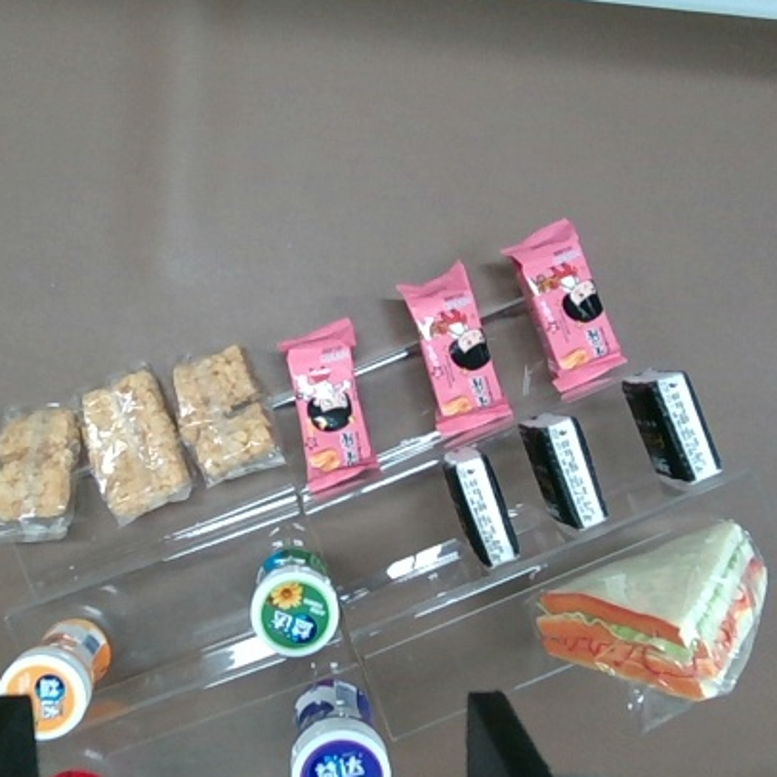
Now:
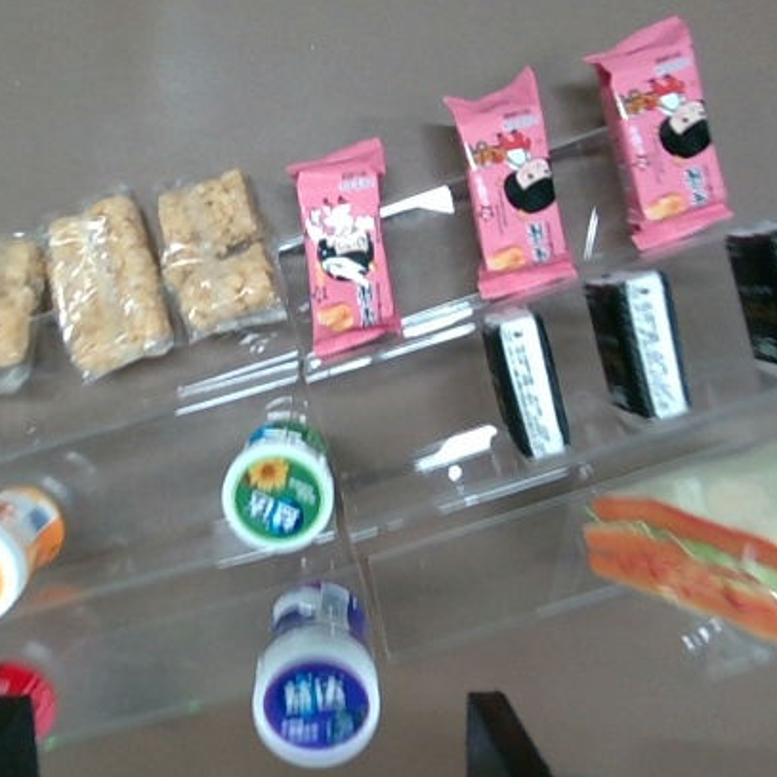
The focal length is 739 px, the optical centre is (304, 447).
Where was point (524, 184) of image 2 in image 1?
[464, 348]
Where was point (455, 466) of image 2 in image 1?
[432, 575]
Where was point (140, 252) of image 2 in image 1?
[161, 416]
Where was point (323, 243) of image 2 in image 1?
[311, 403]
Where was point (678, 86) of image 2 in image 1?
[573, 271]
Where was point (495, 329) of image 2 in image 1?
[452, 467]
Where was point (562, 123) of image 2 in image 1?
[489, 294]
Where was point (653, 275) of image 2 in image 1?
[568, 421]
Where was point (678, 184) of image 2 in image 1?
[582, 341]
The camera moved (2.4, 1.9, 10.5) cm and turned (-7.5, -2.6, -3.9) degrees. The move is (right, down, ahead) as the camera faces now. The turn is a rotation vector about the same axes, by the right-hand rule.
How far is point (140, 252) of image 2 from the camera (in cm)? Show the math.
In image 1: (161, 416)
Lens distortion: small
Without the rotation = (161, 416) rotated by (7.5, 2.6, 3.9) degrees = (199, 310)
Disparity in x = 199 - 140 = 59 px
Pixels from centre = 199 - 304 = -105 px
Depth = (focal length × move right - pixels from centre × move ahead) / disparity = (739 × 2.4 - (-105) × 10.5) / 59 = (1773.6 - (-1102.5)) / 59 = 2876.1 / 59 = 48.7 cm
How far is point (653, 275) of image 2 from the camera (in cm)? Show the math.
In image 1: (568, 421)
Lens distortion: small
Without the rotation = (568, 421) rotated by (7.5, 2.6, 3.9) degrees = (614, 342)
Disparity in y = 342 - 275 = 67 px
Pixels from centre = 342 - 447 = -105 px
Depth = (focal length × move down - pixels from centre × move ahead) / disparity = (739 × 1.9 - (-105) × 10.5) / 67 = (1404.1 - (-1102.5)) / 67 = 2506.6 / 67 = 37.4 cm
